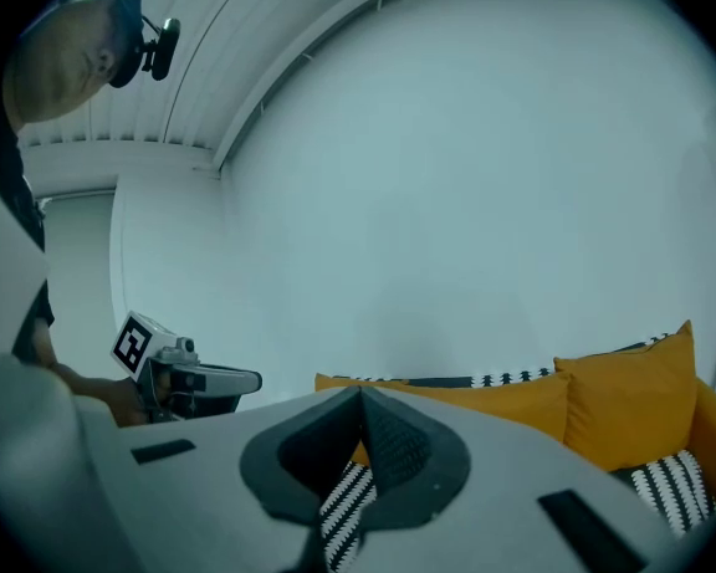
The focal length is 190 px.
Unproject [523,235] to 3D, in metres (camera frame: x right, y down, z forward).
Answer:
(0.518, -0.163, 0.465)

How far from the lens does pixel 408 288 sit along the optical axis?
0.721m

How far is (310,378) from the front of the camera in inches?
46.12

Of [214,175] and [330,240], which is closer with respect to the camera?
[330,240]

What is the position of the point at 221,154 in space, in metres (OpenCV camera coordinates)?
(-1.349, -1.315, 1.412)

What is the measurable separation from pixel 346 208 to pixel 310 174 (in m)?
0.353

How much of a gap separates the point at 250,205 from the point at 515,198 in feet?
5.500

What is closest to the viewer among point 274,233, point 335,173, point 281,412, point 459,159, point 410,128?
point 281,412

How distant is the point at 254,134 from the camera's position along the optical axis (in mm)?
1291

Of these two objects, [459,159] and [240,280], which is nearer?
[459,159]

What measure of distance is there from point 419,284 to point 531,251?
39.9 cm

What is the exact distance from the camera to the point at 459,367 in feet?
2.064

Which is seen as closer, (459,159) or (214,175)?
(459,159)

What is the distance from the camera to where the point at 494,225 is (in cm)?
51.6

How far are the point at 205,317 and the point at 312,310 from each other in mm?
1007

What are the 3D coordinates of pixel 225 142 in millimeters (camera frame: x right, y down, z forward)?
(-1235, -1353, 1297)

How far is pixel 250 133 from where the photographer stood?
4.373 ft

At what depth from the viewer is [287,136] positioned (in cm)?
104.0

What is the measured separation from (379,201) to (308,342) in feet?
2.907

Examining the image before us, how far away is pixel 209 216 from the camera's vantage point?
4.775 ft

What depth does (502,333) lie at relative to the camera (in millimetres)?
532

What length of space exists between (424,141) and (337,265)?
657mm

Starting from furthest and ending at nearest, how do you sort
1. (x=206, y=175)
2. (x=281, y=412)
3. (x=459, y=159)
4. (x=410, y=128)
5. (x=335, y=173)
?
(x=206, y=175) > (x=335, y=173) > (x=410, y=128) > (x=459, y=159) > (x=281, y=412)
